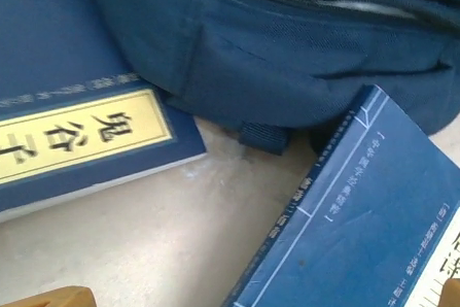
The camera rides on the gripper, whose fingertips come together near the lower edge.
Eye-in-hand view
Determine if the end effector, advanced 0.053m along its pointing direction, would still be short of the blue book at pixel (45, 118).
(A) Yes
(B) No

A

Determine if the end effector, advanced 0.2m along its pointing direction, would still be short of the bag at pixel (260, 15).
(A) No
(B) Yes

A

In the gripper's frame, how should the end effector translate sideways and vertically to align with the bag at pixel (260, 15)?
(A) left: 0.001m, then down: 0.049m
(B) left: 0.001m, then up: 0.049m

B

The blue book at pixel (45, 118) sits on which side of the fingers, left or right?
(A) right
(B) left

B

